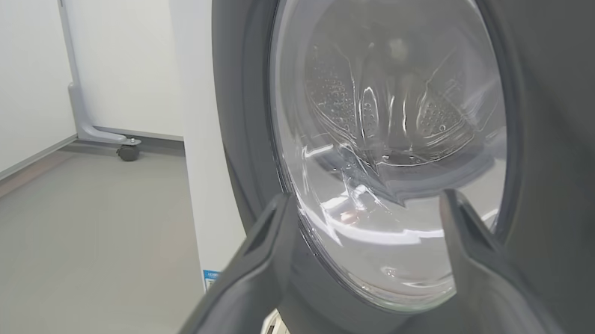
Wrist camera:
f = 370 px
I want to know how far point (120, 309) is from the camera.
A: 1476 mm B: 737 mm C: 368 mm
B
Tell me the distance from the viewpoint to point (4, 201).
A: 2538 mm B: 1656 mm C: 705 mm D: 1080 mm
D
Would you say point (52, 232) or point (106, 129) is farther from the camera?
A: point (52, 232) B: point (106, 129)
B
Is point (135, 96) out past 3000 mm from the camera?
A: Yes B: No
B
